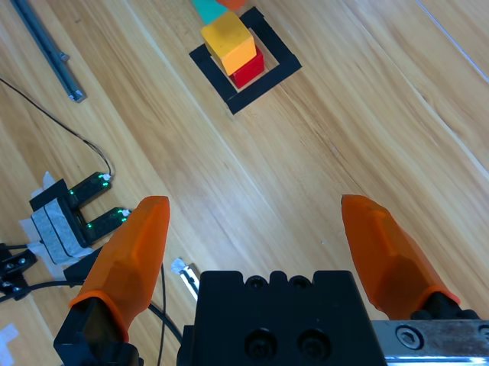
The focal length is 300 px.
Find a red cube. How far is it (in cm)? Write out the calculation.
Position in the image: (248, 70)
Endpoints: (236, 86), (263, 55)
Apparent size = sqrt((263 - 236)^2 + (86 - 55)^2) = 41 px
True size ≈ 4.8 cm
Depth = focal length * true size / apparent size = 300 * 4.8 / 41 = 35.1 cm
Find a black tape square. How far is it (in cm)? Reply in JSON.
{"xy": [276, 75], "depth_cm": 36.5}
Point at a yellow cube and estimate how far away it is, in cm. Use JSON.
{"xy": [228, 39], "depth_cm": 29.9}
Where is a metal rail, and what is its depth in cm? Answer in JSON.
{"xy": [46, 49], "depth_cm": 38.9}
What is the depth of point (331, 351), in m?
0.063
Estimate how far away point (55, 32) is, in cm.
40.7
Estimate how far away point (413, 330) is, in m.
0.075
